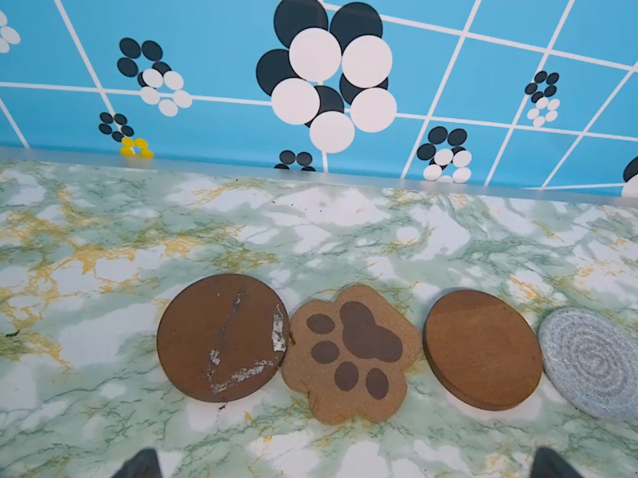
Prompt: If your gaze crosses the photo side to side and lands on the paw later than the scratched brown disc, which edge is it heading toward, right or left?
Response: right

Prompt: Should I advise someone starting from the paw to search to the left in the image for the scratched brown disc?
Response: yes

